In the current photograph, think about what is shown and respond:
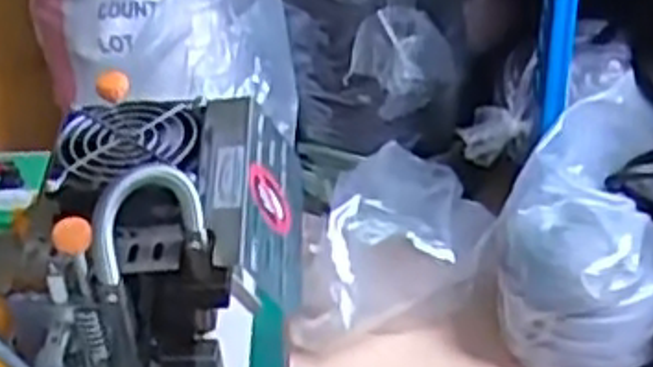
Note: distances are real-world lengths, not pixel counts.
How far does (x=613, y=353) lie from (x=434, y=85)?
1.824 feet

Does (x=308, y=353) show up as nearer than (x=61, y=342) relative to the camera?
No

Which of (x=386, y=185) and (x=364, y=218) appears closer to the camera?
(x=364, y=218)

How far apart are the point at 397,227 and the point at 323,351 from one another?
24.4cm

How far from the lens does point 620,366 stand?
5.666 ft

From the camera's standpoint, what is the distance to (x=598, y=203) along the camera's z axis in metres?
1.698

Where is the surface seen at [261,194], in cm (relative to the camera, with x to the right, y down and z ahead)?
(-3.7, 0.6, 60.1)

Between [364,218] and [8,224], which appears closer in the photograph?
[8,224]

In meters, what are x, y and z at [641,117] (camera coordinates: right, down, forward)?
(0.532, -0.112, 1.764)

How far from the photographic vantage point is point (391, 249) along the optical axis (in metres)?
1.734

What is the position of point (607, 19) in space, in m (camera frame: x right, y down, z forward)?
(0.478, -0.279, 1.782)

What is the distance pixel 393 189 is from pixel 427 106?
163 millimetres

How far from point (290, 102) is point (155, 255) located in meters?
1.248

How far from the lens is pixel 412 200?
187.5 centimetres

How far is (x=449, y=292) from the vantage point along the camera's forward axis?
1.750 m

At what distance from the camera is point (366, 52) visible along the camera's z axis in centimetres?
180.2

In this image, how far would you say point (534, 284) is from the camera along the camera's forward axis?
1654mm

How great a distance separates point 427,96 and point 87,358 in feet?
4.550

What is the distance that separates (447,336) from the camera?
1.788 metres

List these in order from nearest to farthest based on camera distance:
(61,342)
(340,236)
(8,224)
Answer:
(61,342)
(8,224)
(340,236)

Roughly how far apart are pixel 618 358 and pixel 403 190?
1.606 ft

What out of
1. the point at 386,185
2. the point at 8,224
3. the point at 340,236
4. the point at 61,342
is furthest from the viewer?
the point at 386,185

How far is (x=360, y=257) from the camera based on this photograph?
1739mm
